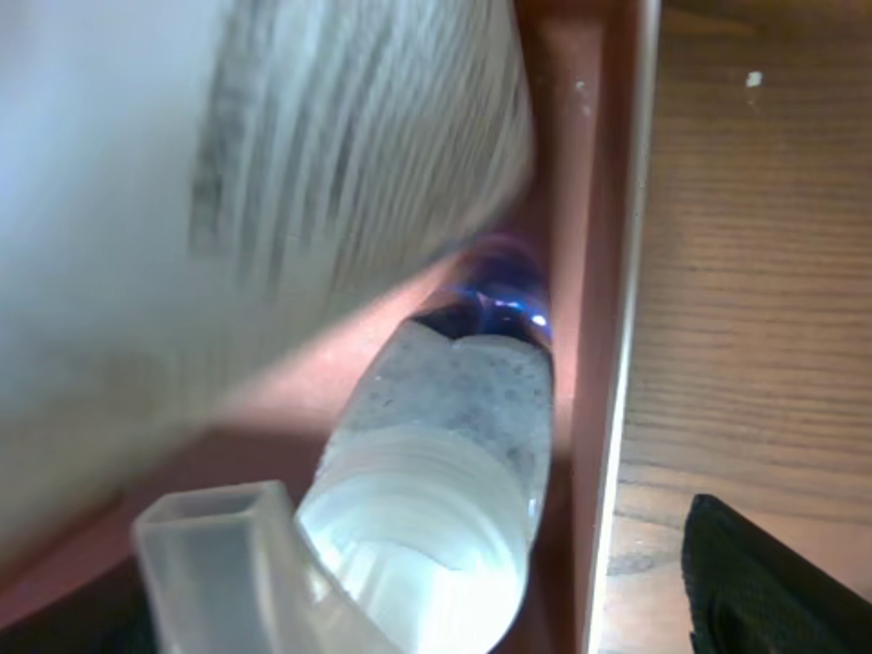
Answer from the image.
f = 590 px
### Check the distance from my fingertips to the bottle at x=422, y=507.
~1.3 cm

